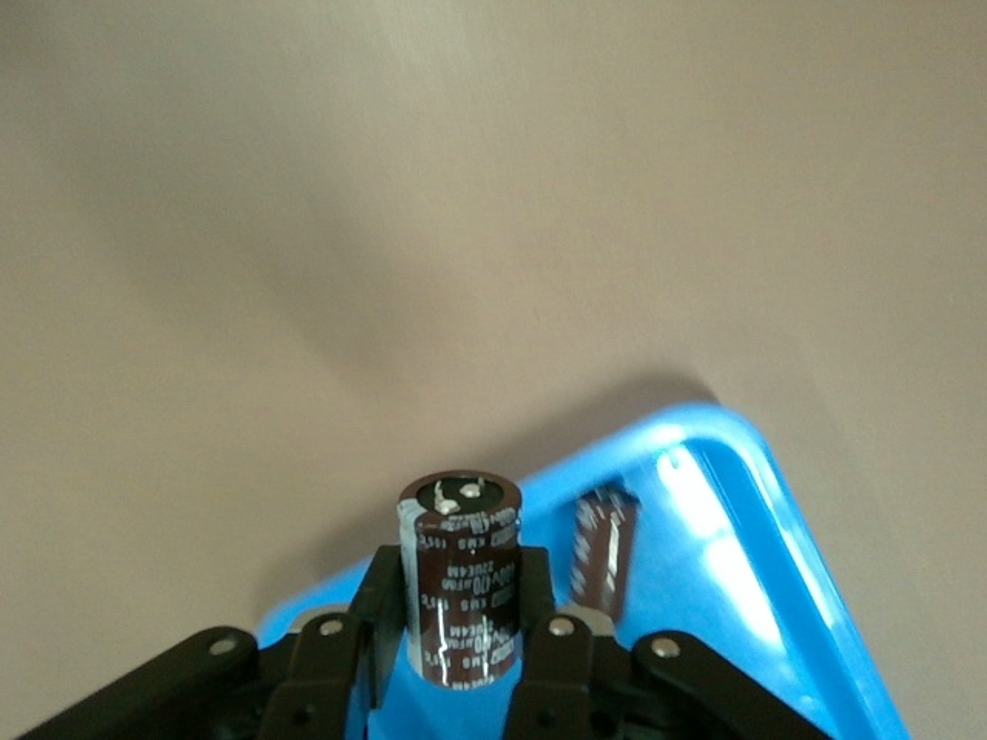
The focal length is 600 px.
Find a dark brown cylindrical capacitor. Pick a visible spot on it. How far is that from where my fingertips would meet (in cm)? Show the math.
Where the fingertips would meet: pixel (460, 602), depth ≈ 16.4 cm
Dark brown cylindrical capacitor: pixel (457, 515), depth ≈ 13.7 cm
Forward = object depth - fingertip depth = 13.7 - 16.4 = -2.7 cm
Right of the fingertips ≈ 0.1 cm
Down from the fingertips ≈ -3.0 cm
Total distance = sqrt(forward^2 + right^2 + down^2) = sqrt((-2.7)^2 + 0.1^2 + (-3.0)^2) = 4.0 cm
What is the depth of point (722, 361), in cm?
28.6
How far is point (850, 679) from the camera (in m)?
0.27
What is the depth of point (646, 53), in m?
0.27
